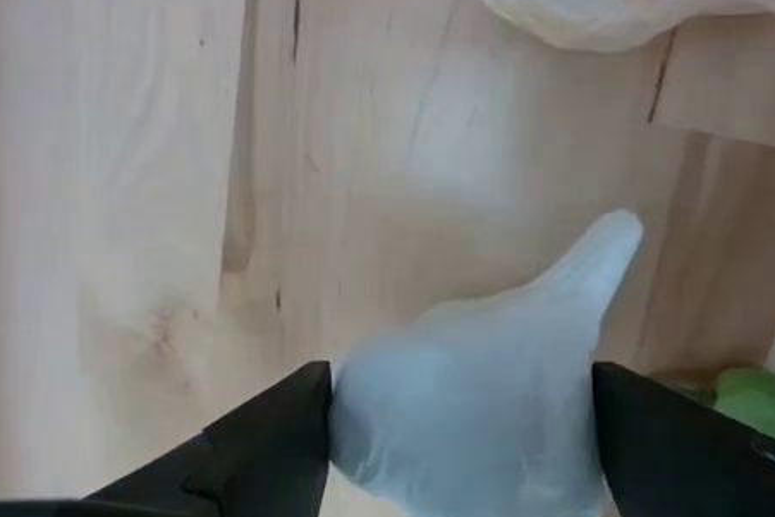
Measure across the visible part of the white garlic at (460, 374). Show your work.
Actual span ≈ 4.6 cm
Opposite edges: (347, 358), (591, 393)
Span in the image = √((591 − 347)² + (393 − 358)²) = 246 px
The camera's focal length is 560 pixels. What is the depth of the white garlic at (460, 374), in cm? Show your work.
Depth = focal length × actual span / span in the image = 560 × 4.6 / 246 = 10.5 cm
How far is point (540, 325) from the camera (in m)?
0.104
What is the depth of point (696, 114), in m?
0.109
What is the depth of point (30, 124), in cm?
14.4
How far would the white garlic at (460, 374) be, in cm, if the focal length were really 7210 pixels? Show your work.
Depth = focal length × actual span / span in the image = 7210 × 4.6 / 246 = 134.8 cm
